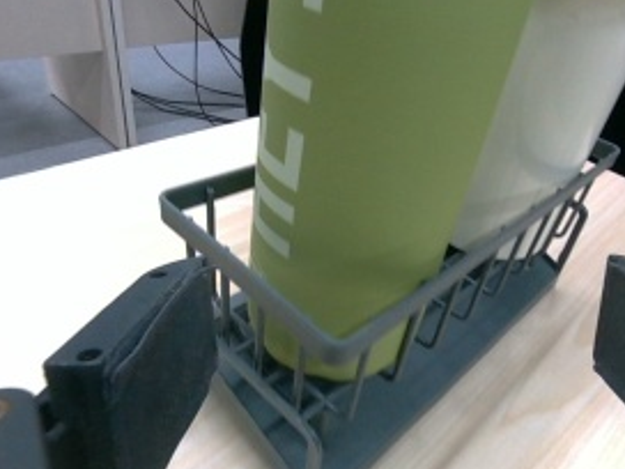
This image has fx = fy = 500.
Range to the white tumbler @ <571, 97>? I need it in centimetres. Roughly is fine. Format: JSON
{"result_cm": 20}
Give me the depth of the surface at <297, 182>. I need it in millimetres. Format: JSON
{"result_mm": 145}
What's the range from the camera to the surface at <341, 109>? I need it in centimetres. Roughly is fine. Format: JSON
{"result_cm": 13}
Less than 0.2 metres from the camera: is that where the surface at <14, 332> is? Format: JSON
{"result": false}
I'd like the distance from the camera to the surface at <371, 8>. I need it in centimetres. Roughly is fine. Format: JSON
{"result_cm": 11}
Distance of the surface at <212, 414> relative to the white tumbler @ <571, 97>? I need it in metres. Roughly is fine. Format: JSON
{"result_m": 0.21}
